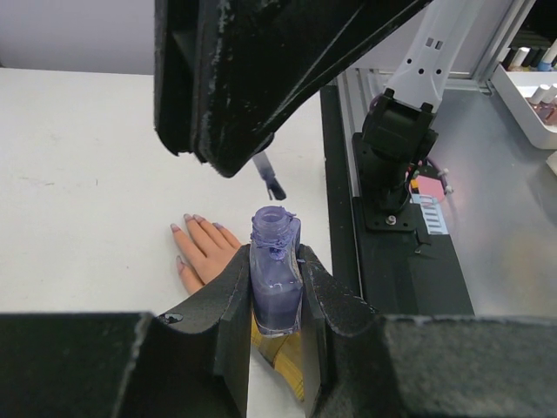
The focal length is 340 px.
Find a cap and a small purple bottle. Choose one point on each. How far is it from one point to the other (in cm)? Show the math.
Cap: at (536, 97), depth ~ 59.0 cm
Small purple bottle: at (275, 235), depth ~ 11.8 cm
Gap across the image ~ 49.6 cm
Depth gap = 59.0 - 11.8 = 47.2 cm
Total distance = sqrt(gap across the image**2 + depth gap**2) = sqrt(49.6**2 + 47.2**2) = 68.5 cm
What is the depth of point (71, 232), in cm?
45.0
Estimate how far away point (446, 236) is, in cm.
46.7
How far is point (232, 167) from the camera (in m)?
0.087
